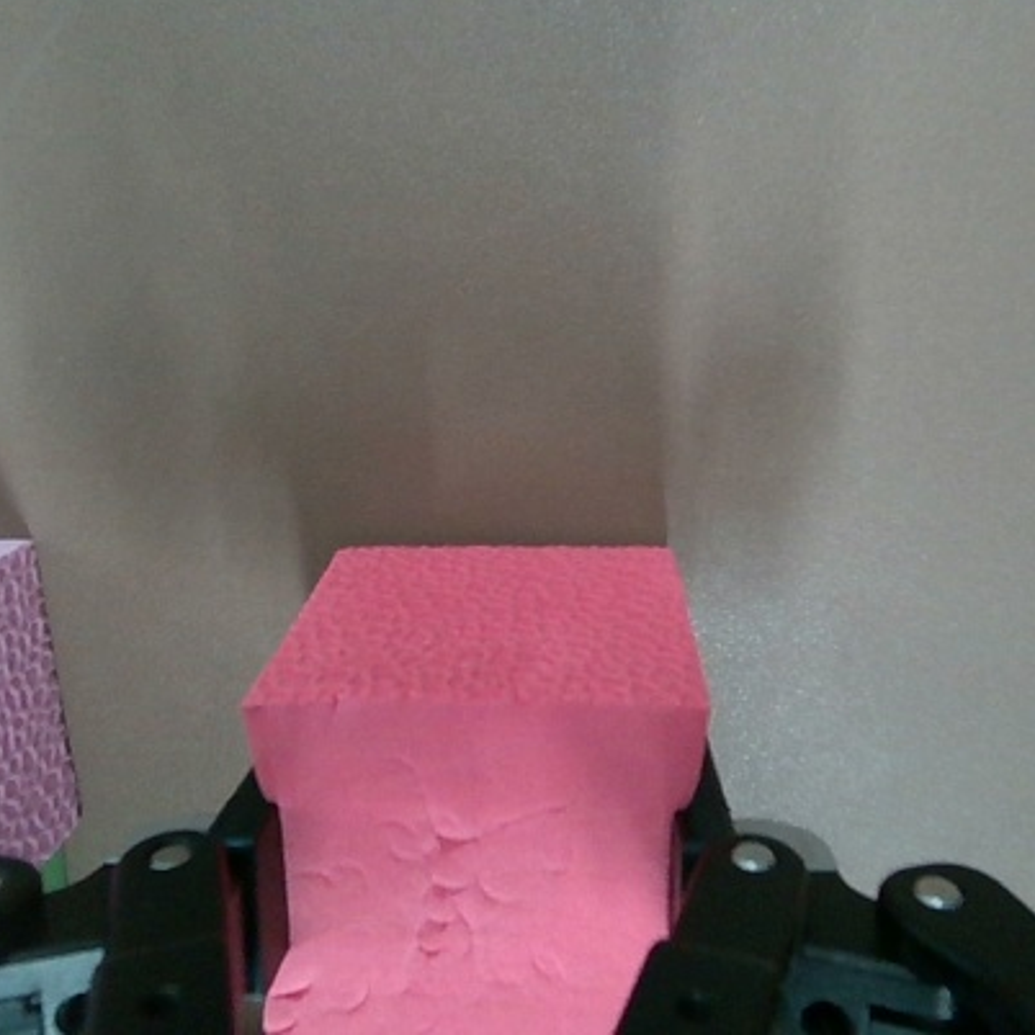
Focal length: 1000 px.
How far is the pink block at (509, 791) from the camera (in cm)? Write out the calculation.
Physical size ~ 5.5 cm
Opposite edges: (266, 791), (691, 791)
Size in pixels = 691 - 266 = 425 px
Distance from the camera = focal length * physical size / size in pixels = 1000 * 5.5 / 425 = 12.9 cm
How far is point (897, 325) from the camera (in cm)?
17.3
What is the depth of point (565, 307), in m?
0.175
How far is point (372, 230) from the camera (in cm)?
17.4
